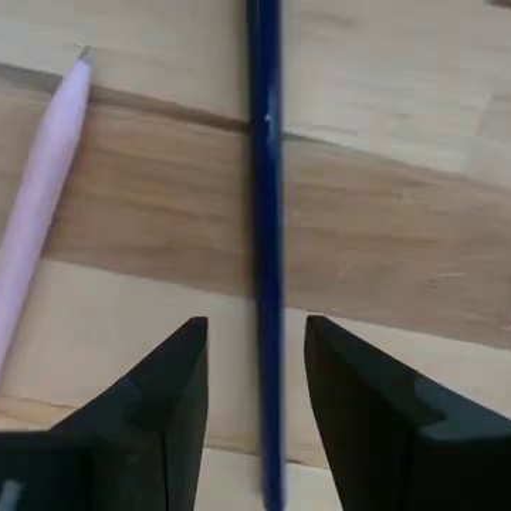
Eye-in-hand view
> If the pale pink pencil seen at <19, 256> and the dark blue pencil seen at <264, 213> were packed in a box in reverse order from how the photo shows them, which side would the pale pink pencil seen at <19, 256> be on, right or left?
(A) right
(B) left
(A) right
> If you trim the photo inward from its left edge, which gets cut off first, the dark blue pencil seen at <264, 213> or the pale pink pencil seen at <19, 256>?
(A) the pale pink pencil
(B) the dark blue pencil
(A) the pale pink pencil
